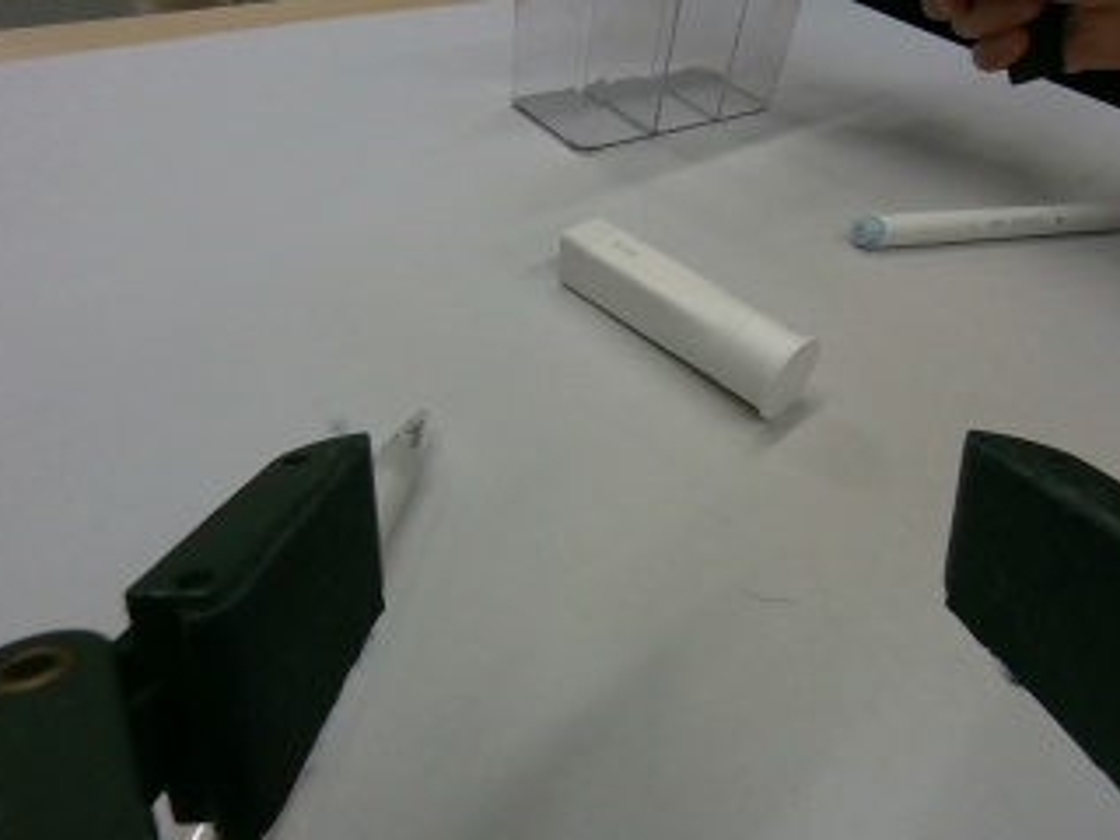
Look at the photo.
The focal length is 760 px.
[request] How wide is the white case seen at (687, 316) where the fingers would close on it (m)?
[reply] ~0.024 metres
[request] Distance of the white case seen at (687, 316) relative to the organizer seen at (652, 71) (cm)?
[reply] ~16.2 centimetres
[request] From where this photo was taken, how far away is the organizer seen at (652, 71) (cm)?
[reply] ~33.3 centimetres
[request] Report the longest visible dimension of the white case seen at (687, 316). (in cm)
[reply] ~9.2 centimetres
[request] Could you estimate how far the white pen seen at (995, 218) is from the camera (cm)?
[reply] ~31.6 centimetres
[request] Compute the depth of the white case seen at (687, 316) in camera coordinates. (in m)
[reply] ~0.228 metres
